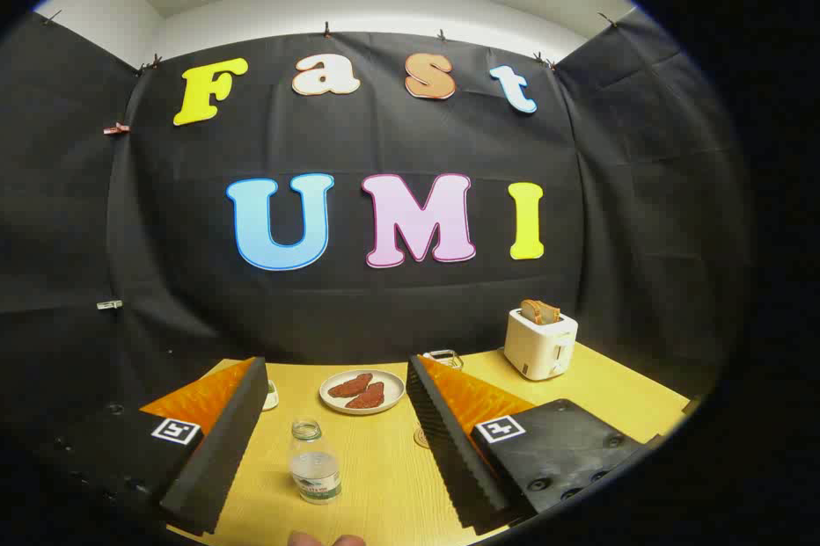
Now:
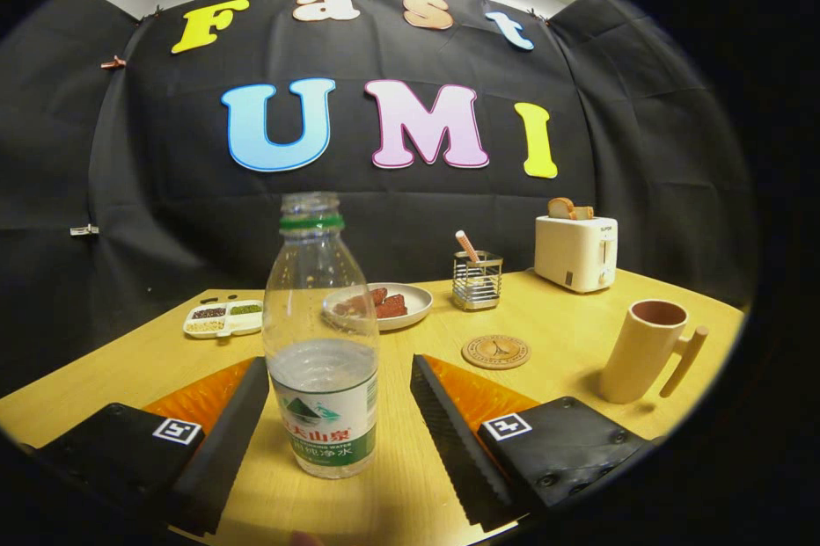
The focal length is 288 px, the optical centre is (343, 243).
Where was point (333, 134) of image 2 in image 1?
[332, 234]
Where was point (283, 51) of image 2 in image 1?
[283, 134]
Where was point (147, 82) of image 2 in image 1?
[152, 157]
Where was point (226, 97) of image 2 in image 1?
[231, 190]
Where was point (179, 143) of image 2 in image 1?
[190, 231]
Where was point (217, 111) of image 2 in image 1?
[223, 202]
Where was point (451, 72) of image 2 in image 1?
[448, 154]
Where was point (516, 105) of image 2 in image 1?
[510, 187]
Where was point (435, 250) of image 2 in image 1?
[419, 334]
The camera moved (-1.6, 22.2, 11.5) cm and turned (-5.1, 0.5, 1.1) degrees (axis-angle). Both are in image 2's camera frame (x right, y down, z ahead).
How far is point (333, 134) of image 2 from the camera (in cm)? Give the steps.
In image 1: (332, 234)
Lens distortion: too large to triangulate
Depth ≈ 70.1 cm
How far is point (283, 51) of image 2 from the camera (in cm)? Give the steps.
In image 1: (283, 134)
Lens distortion: too large to triangulate
Depth ≈ 67.5 cm
